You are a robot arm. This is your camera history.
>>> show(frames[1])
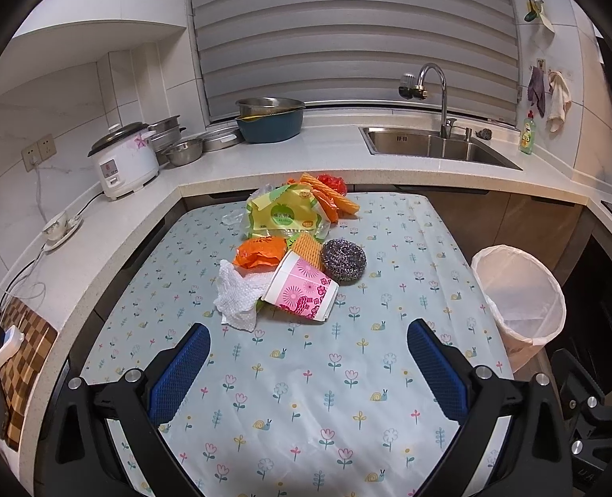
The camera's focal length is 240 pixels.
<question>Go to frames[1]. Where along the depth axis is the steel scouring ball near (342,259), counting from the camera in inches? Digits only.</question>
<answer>13.9</answer>
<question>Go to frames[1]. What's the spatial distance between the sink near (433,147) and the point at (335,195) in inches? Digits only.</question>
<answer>29.6</answer>
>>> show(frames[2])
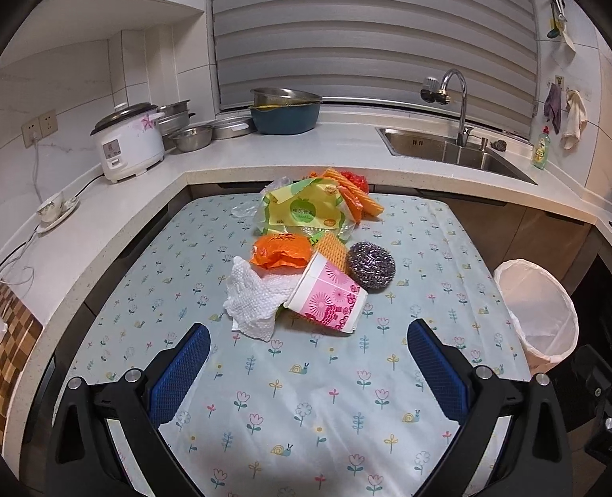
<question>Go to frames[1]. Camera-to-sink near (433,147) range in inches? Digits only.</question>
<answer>35.9</answer>
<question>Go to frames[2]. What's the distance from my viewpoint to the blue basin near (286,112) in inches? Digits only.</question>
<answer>28.9</answer>
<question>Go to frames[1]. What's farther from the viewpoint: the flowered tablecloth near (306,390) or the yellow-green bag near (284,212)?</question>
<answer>yellow-green bag</answer>
